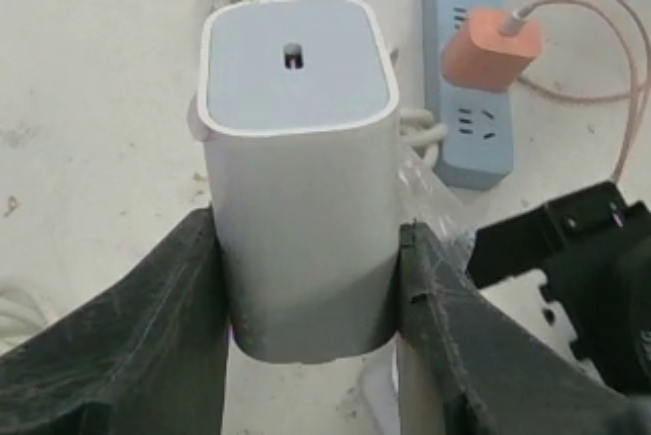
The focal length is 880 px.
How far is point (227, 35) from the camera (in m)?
0.128
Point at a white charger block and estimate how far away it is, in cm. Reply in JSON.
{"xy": [298, 150], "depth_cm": 11.2}
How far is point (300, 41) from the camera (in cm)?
12.6
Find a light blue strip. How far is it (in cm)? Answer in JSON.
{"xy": [476, 156], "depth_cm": 48.9}
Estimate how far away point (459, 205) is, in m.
0.497
